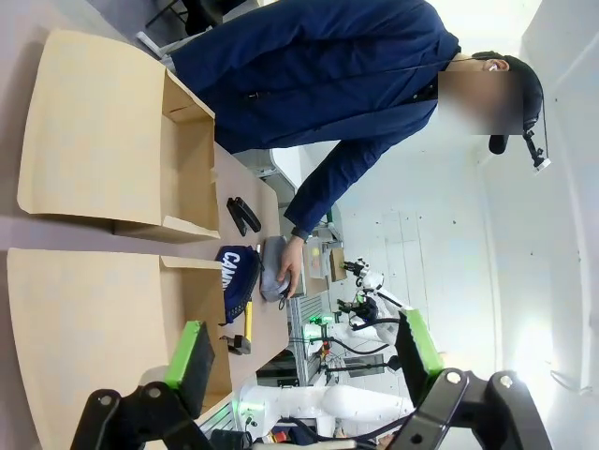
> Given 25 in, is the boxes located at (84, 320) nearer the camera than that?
Yes.
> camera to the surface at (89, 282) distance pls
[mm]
300
